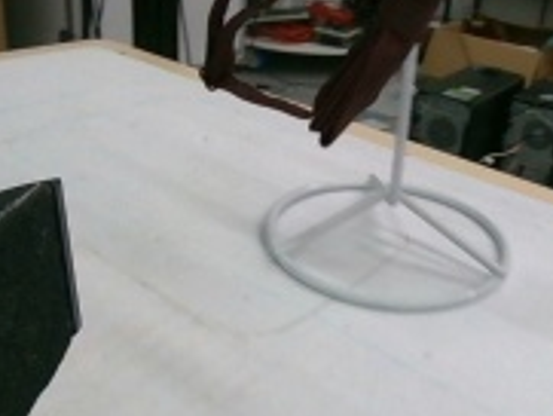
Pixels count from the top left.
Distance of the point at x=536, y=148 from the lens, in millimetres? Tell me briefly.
The camera sees the point at x=536, y=148 at a depth of 1723 millimetres.

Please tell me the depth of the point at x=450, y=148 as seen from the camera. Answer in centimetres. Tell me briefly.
Relative to the camera, the point at x=450, y=148 sits at a depth of 167.7 centimetres.

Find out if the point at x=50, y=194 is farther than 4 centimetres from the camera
yep

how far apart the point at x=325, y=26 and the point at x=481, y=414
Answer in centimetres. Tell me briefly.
The distance separating the point at x=325, y=26 and the point at x=481, y=414 is roughly 295.1 centimetres.

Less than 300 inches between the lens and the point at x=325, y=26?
yep

